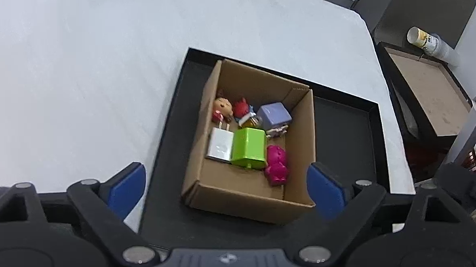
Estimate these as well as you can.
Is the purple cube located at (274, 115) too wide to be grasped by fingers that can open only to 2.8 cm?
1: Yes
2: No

1

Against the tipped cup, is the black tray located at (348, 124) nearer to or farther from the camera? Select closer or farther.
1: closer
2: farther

1

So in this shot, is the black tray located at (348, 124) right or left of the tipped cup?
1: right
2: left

2

